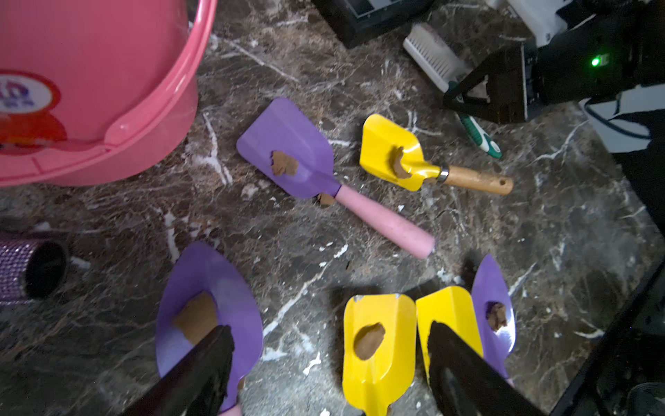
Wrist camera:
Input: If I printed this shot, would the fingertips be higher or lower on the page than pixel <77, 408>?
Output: higher
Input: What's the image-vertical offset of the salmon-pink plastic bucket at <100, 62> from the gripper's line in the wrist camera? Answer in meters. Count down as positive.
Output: -0.093
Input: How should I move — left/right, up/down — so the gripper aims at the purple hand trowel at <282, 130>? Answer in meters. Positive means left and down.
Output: (+0.042, -0.043)
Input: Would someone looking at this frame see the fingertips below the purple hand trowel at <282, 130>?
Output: yes
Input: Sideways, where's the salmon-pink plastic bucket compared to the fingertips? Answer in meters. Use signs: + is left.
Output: +0.099
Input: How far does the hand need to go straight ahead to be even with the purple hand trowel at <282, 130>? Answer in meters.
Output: 0.169
